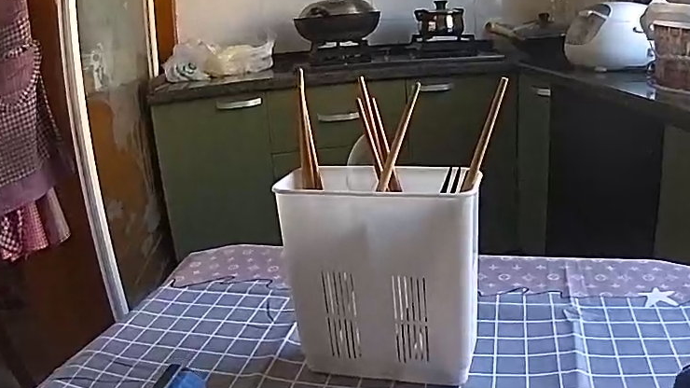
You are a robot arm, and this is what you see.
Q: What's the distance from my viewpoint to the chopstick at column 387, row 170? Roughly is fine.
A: about 43 cm
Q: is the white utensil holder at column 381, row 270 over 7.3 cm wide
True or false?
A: true
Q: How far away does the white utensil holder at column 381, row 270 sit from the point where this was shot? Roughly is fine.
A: about 40 cm
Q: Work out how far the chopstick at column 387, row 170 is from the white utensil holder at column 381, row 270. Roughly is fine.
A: about 8 cm
